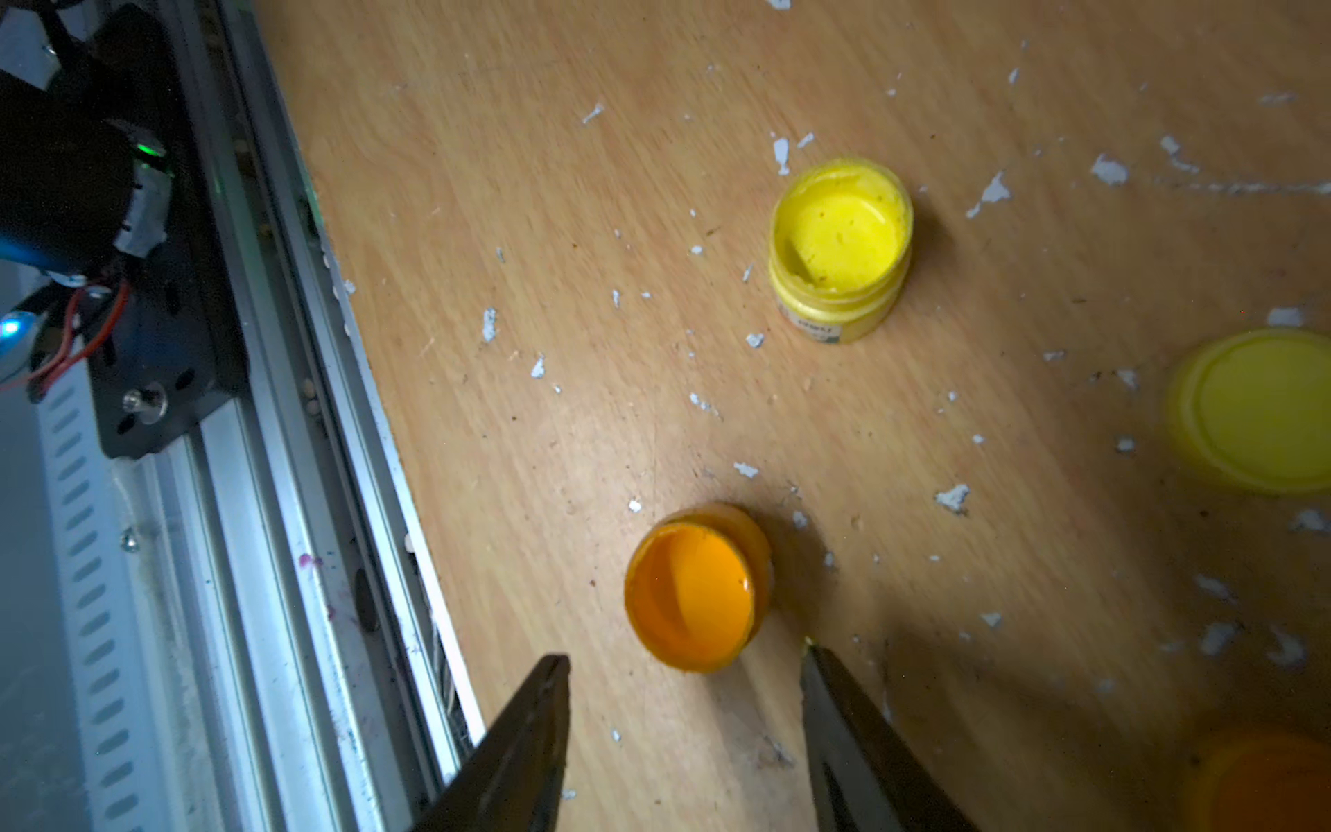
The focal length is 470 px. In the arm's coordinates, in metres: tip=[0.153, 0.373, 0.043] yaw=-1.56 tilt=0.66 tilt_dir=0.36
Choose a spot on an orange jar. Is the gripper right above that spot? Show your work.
Orange jar: pixel (692, 588)
Where the gripper would land: (684, 665)
Error right in the image ~ 0.001 m
Error up in the image ~ 0.015 m
Image right, in the arm's axes = (cos(yaw), sin(yaw)) = (cos(-1.56), sin(-1.56)) = (0.011, -1.000)
Image up, in the arm's axes = (-sin(yaw), cos(yaw)) = (1.000, 0.011)
Move = error right * image right + error up * image up = 0.001 * (0.011, -1.000) + 0.015 * (1.000, 0.011) = (0.015, -0.001) m
Target = tip + move = (0.153, 0.373) + (0.015, -0.001) = (0.168, 0.372) m
Distance to move = sqrt(0.015**2 + (-0.001)**2) = 0.015 m
Lined up (within 0.02 m)? 0.015 < 0.02, so yes
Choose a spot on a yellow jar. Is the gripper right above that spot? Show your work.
Yellow jar: pixel (839, 249)
Where the gripper would land: (684, 665)
Error right in the image ~ 0.035 m
Error up in the image ~ 0.086 m
Image right, in the arm's axes = (cos(yaw), sin(yaw)) = (cos(-1.56), sin(-1.56)) = (0.011, -1.000)
Image up, in the arm's axes = (-sin(yaw), cos(yaw)) = (1.000, 0.011)
Move = error right * image right + error up * image up = 0.035 * (0.011, -1.000) + 0.086 * (1.000, 0.011) = (0.086, -0.034) m
Target = tip + move = (0.153, 0.373) + (0.086, -0.034) = (0.239, 0.339) m
Distance to move = sqrt(0.086**2 + (-0.034)**2) = 0.092 m
Lined up (within 0.02 m)? 0.092 >= 0.02, so no
